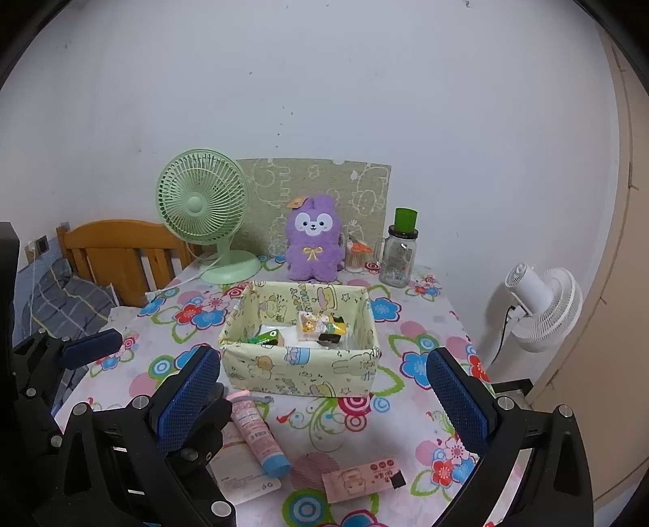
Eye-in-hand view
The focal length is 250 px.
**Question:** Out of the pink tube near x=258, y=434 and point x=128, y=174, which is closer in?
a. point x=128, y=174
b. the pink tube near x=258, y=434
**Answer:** b.

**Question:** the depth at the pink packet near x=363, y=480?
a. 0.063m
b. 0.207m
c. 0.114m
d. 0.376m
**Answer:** b.

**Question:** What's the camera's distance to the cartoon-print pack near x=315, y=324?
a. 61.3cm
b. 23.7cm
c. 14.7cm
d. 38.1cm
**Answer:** d.

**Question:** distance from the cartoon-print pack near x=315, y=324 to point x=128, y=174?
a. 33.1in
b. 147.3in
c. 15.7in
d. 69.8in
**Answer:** a.

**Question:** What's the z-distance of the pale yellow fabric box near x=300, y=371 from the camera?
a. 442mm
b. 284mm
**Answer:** b.

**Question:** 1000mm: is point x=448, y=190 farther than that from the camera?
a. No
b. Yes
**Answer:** a.

